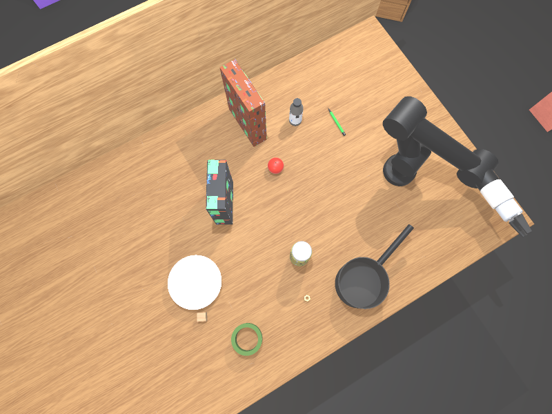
> Can you tell how far the jar seen at <300, 253> is from the camera?
130 cm
> In the actual world, the pot seen at <366, 278> is how far from the box seen at <219, 192>?
60 cm
> What is the depth value of point <183, 169>?
152 cm
